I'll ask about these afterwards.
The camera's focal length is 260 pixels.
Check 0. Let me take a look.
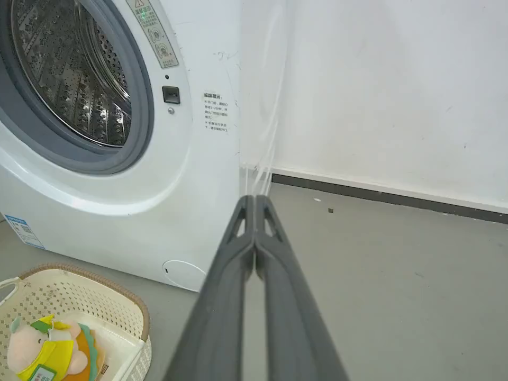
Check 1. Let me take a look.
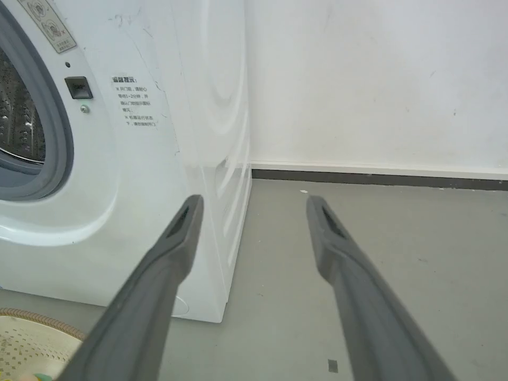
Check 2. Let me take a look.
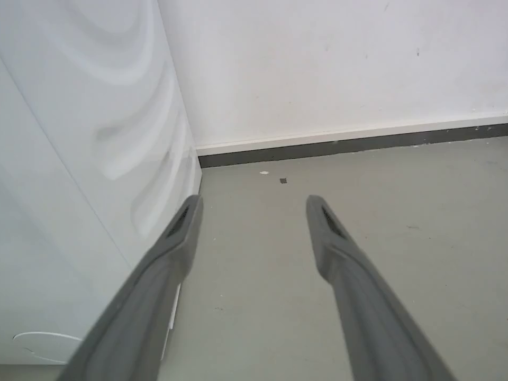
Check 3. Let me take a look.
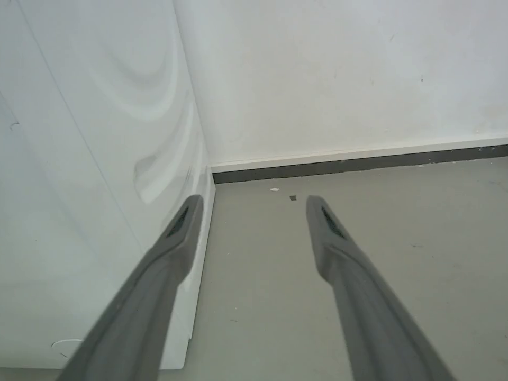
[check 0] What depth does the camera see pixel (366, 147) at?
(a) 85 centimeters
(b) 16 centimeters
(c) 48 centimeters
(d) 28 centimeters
a
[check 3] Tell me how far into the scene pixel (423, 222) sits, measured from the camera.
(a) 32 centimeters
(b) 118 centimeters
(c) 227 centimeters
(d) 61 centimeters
d
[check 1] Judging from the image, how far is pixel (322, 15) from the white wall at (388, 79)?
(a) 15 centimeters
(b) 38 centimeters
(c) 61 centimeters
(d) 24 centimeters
d
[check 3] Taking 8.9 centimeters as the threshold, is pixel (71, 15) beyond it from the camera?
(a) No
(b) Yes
b
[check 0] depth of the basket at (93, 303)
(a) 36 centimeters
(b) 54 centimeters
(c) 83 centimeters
b
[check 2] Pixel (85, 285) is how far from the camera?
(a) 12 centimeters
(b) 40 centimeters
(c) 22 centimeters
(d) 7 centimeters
c
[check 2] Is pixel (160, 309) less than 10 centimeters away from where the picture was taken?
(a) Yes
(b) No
a
